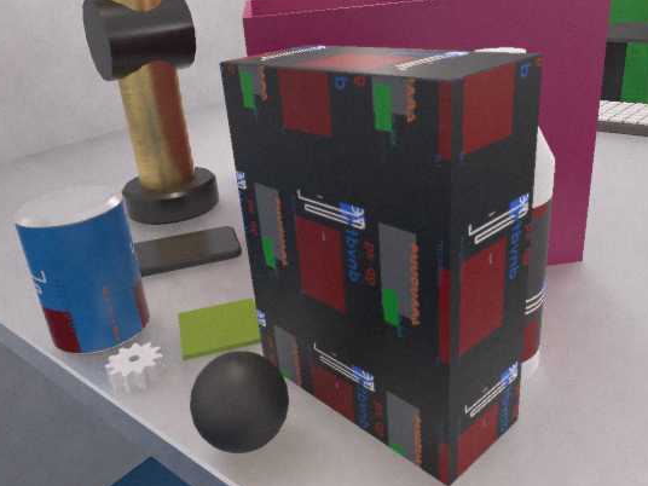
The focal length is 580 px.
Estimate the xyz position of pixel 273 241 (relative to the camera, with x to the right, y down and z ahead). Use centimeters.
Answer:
(-2.9, -0.1, 34.0)

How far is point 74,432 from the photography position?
3.891ft

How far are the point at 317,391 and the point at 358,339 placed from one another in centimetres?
6.9

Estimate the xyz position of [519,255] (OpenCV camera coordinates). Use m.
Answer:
(0.095, 0.006, 0.284)

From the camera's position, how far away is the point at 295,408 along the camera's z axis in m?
0.36

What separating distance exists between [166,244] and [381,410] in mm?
336

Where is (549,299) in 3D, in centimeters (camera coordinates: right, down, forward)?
(17.3, 4.3, 45.0)

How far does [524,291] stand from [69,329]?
12.22 inches

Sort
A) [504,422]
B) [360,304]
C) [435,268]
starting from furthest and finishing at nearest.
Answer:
[504,422] → [360,304] → [435,268]

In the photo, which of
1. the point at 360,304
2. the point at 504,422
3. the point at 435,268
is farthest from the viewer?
the point at 504,422

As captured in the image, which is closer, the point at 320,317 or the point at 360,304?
the point at 360,304

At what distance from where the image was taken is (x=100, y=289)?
0.41m

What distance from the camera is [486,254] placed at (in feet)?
0.86

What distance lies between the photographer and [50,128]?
101.2cm

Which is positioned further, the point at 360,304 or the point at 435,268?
the point at 360,304

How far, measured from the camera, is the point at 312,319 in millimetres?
338

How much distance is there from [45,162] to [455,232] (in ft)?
2.87

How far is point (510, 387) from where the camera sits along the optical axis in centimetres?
31.8

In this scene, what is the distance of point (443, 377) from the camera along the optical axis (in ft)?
0.89

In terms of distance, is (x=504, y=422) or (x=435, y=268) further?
(x=504, y=422)

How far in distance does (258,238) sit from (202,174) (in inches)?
14.43

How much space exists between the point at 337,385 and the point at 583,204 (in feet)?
0.88

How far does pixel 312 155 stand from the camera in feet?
0.94
